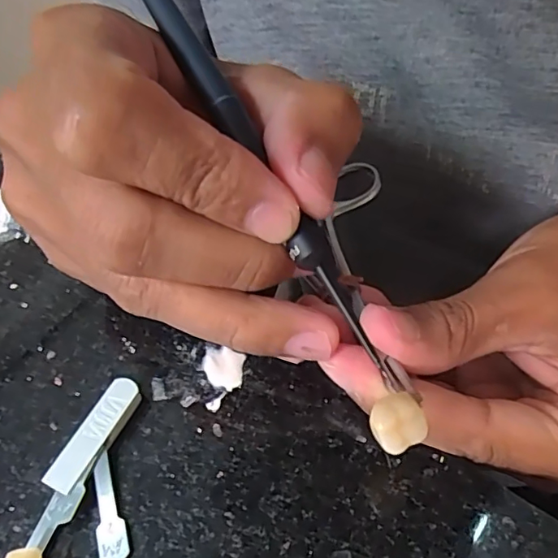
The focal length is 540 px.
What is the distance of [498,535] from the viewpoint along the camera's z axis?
12.3 cm

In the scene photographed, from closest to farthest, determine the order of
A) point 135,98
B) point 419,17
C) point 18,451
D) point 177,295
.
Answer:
point 135,98, point 177,295, point 18,451, point 419,17

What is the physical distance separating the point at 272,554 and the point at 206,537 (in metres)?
0.017

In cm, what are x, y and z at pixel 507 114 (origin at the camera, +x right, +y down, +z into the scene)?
(8.5, -6.0, 20.1)

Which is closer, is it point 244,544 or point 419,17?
point 244,544

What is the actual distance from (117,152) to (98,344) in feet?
0.285

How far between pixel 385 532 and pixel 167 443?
0.206 ft

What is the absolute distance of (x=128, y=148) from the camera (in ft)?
0.327

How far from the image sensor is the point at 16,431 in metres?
0.154

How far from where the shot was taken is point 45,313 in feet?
0.587

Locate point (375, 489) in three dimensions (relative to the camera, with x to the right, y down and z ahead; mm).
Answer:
(25, 54, 133)

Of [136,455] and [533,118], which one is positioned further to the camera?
[533,118]

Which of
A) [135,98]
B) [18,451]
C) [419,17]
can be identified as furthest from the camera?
[419,17]

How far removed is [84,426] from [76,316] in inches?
1.76

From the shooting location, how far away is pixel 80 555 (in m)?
0.132

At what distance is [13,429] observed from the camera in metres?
0.155

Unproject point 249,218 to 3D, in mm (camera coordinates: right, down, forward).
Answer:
(-6, -13, 114)

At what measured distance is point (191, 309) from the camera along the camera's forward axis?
0.127 metres

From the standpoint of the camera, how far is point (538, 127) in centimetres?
19.8

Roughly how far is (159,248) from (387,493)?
0.270 feet

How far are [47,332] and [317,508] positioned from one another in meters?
0.103

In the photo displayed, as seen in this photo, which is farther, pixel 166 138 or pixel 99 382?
pixel 99 382

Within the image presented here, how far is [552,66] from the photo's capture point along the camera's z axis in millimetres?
178
